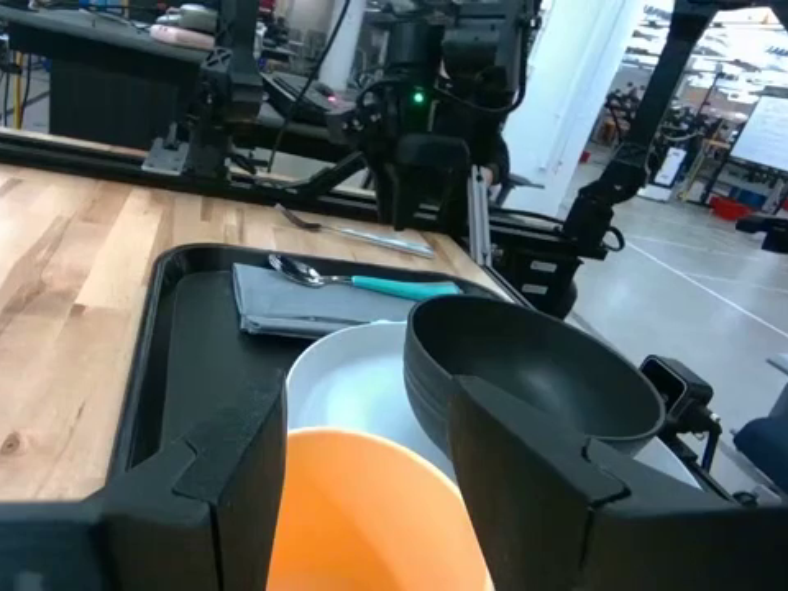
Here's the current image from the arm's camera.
L/R of the spoon at (299, 271) w.r.t. gripper: left
fingertip move to the orange cup: right: 1.2 cm; down: 10.8 cm; forward: 7.5 cm
axial distance tip to the black bowl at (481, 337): 25.9 cm
the tray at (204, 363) distance (gripper tips): 29.9 cm
fingertip advance needed to reach the spoon at (299, 271): 40.3 cm
